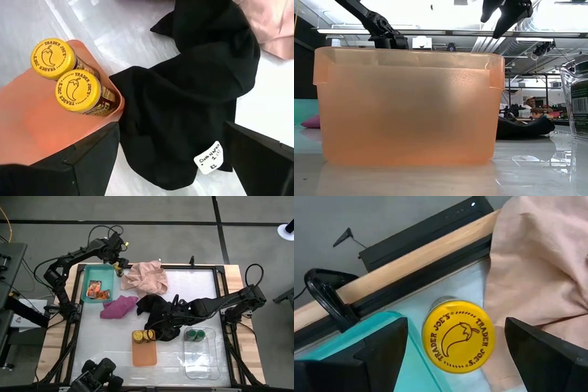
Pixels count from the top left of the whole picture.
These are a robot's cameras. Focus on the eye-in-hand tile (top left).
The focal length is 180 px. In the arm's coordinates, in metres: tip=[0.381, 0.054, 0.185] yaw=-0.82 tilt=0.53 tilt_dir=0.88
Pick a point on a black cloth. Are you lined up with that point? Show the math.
Black cloth: pixel (196, 93)
Spot straight below the gripper: (169, 128)
Error right in the picture ≈ 0.039 m
Error up in the picture ≈ 0.051 m
Picture right, in the arm's axes = (cos(yaw), sin(yaw)) = (cos(-0.82), sin(-0.82)) = (0.682, -0.731)
Picture up, in the arm's axes = (-sin(yaw), cos(yaw)) = (0.731, 0.682)
Move = error right × picture right + error up × picture up = 0.039 × (0.682, -0.731) + 0.051 × (0.731, 0.682) = (0.064, 0.006) m
New position = tip + move = (0.381, 0.054) + (0.064, 0.006) = (0.445, 0.060) m
Length of the move = √(0.064² + 0.006²) = 0.064 m
Lined up (within 0.02 m)? 0.064 ≥ 0.02, so no
